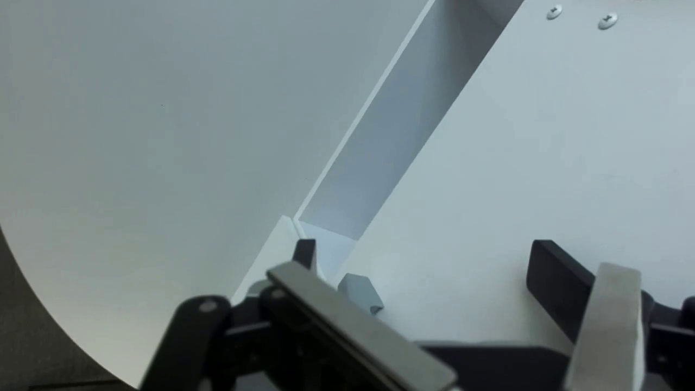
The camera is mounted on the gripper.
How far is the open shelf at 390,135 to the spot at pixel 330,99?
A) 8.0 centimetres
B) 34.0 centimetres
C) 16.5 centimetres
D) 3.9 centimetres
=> A)
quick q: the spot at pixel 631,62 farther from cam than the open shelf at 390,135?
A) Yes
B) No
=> B)
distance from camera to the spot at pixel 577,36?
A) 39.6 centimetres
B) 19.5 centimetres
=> B)
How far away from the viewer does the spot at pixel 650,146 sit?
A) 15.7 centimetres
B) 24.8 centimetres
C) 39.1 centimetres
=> A)
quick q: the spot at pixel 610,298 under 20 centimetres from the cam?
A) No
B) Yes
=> B)
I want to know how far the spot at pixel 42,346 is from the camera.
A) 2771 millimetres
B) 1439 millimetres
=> B)
